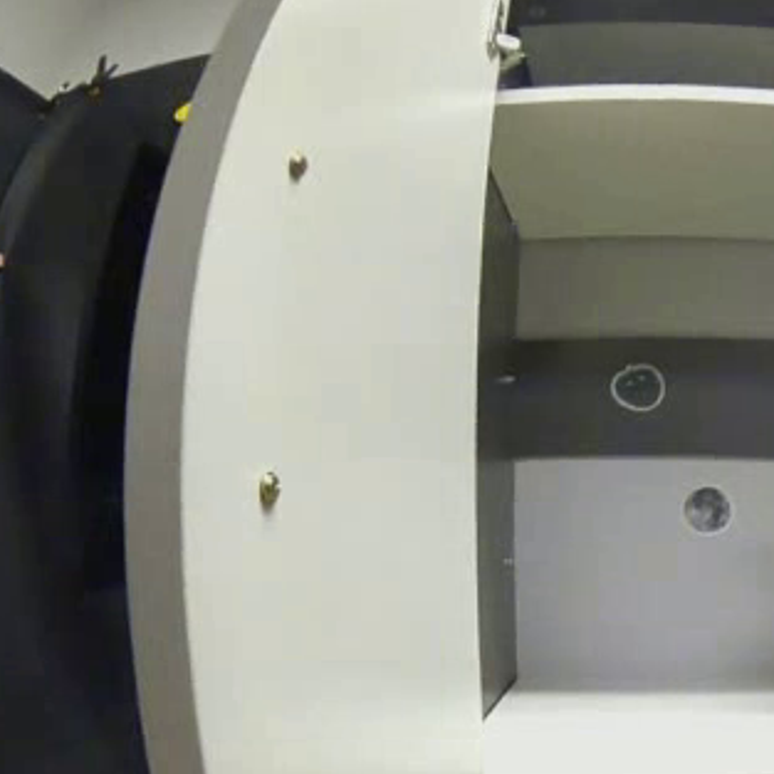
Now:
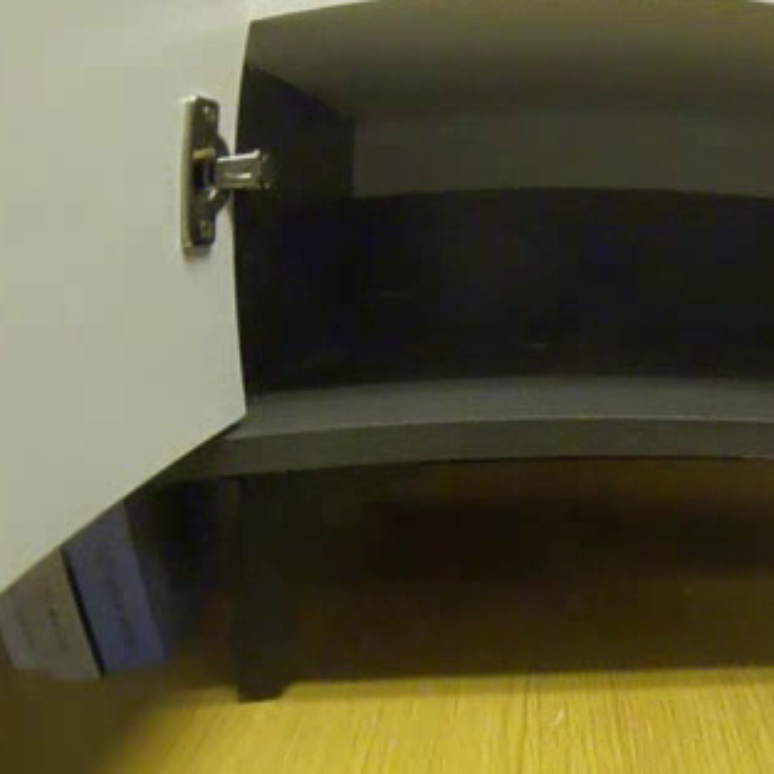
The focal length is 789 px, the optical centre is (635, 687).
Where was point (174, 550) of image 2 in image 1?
out of view
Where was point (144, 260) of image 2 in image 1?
out of view
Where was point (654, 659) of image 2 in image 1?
out of view
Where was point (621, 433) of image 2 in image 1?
out of view
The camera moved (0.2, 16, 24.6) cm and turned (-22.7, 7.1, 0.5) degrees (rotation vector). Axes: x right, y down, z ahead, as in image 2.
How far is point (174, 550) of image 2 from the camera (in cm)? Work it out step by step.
In image 1: out of view, so can't triangulate
Depth ~ 32.0 cm
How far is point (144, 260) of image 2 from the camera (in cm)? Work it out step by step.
In image 1: out of view, so can't triangulate
Depth ~ 14.8 cm
